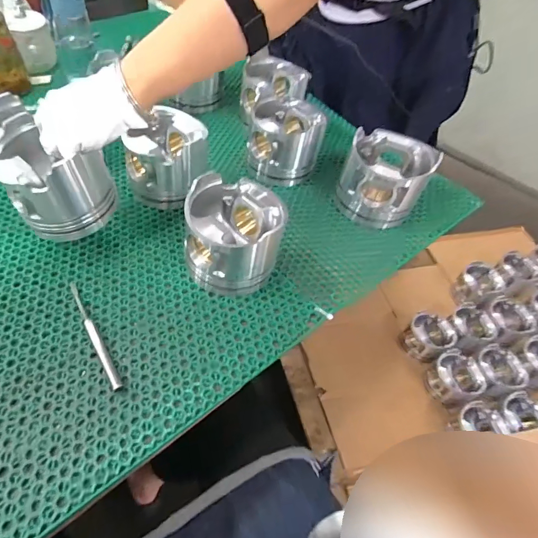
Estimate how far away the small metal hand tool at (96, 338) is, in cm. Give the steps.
Opposite edges: (70, 284), (119, 391)
True size across the view: about 12.8 cm
Size in pixels = sqrt((119 - 70)^2 + (391 - 284)^2) = 118 px
Focal length: about 390 px
Distance from the camera = focal length * true size / size in pixels = 390 * 12.8 / 118 = 42.3 cm
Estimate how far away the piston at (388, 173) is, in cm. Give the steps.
Opposite edges: (402, 136), (369, 226)
True size across the view: about 14.0 cm
Size in pixels = sqrt((402 - 369)^2 + (226 - 136)^2) = 96 px
Distance from the camera = focal length * true size / size in pixels = 390 * 14.0 / 96 = 56.9 cm
